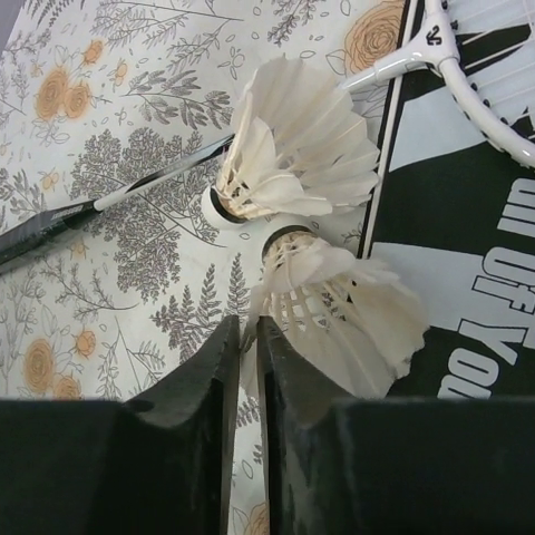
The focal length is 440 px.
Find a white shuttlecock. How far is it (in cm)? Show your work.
Pixel: (302, 156)
Opposite edges: (273, 60), (295, 213)
Apparent size = sqrt((295 - 273)**2 + (213 - 60)**2) = 155 px
Physical size ~ 5.9 cm
Depth = focal length * physical size / apparent size = 440 * 5.9 / 155 = 16.7 cm
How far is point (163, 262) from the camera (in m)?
0.26
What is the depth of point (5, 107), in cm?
40.2
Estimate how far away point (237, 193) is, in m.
0.19
